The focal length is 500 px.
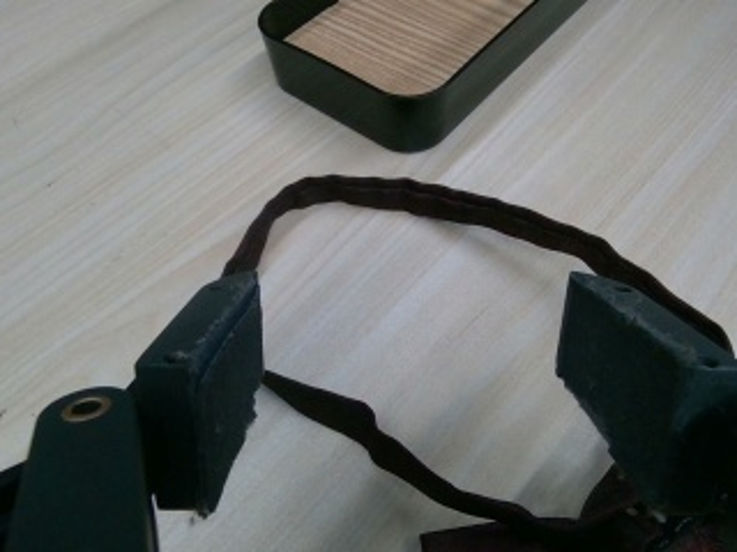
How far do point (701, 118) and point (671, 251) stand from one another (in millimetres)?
74

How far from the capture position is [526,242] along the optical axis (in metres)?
0.188

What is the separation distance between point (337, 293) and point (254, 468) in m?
0.065

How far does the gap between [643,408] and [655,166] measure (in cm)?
16.1

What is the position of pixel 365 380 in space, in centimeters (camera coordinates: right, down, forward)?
(-0.1, 3.5, 16.5)

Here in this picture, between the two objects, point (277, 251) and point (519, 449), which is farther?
point (277, 251)

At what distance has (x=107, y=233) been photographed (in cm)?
20.3

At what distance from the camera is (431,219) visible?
0.643 ft

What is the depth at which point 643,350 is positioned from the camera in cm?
7.5

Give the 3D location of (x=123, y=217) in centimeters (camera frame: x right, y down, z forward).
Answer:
(-10.2, -2.4, 20.7)

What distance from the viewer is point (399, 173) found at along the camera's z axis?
0.209 meters

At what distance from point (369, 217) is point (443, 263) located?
0.035 metres

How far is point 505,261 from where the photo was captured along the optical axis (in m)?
0.184

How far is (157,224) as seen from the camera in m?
0.204

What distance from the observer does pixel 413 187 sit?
7.85 inches

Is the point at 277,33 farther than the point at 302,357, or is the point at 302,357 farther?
the point at 277,33

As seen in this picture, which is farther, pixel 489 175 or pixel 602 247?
pixel 489 175
